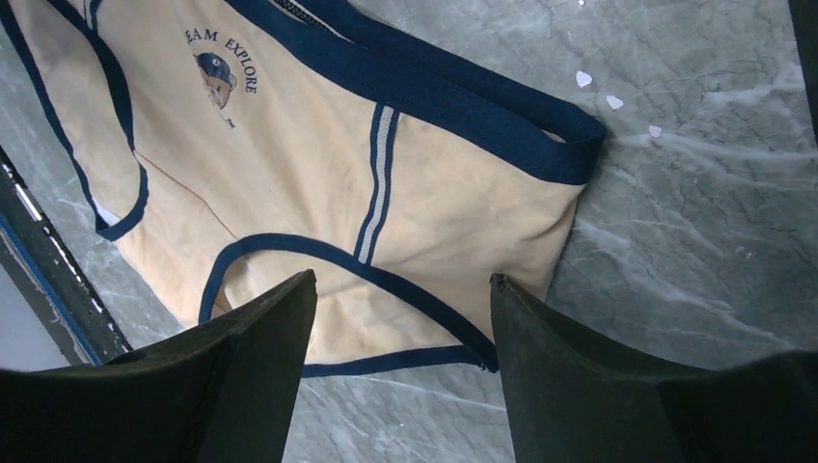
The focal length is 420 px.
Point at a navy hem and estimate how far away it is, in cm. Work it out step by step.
Pixel: (393, 69)
Edges: (397, 110), (427, 43)
Size in pixels = √((427 − 397)² + (110 − 43)²) = 73 px
True size ≈ 2.3 cm
Depth = focal length × true size ÷ size in pixels = 420 × 2.3 ÷ 73 = 13.2 cm
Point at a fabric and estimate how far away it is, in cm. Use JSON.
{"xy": [290, 144], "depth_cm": 17.1}
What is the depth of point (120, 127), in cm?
22.5
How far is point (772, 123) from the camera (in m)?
0.10
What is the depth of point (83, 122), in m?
0.24
